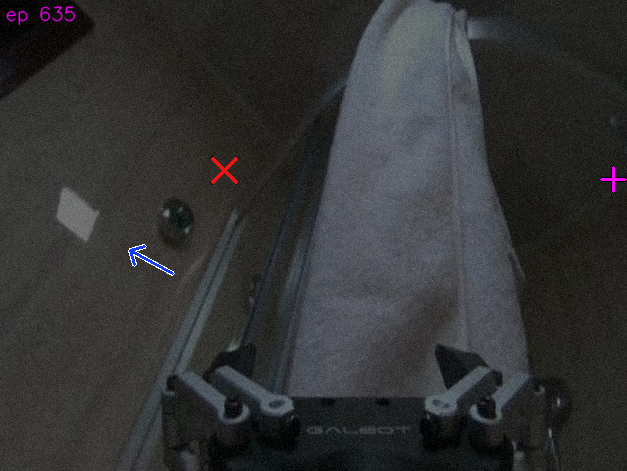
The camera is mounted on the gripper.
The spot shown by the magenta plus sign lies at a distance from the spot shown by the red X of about 116.7 cm.
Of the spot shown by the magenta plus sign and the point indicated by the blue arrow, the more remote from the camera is the spot shown by the magenta plus sign.
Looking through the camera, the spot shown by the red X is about 115.4 cm away.
